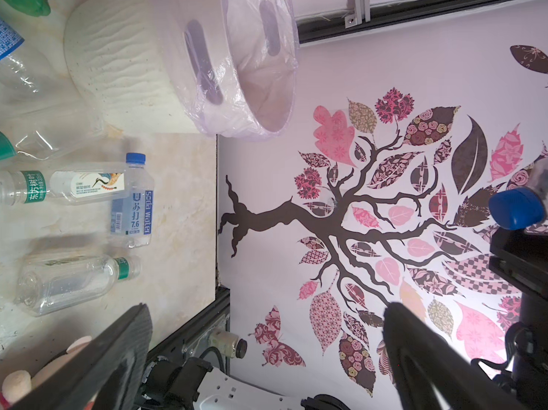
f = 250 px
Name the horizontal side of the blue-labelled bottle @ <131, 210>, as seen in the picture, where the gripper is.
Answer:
Right.
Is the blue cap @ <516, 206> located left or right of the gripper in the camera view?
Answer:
Right.
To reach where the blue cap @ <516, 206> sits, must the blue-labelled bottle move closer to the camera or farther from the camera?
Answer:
Closer.
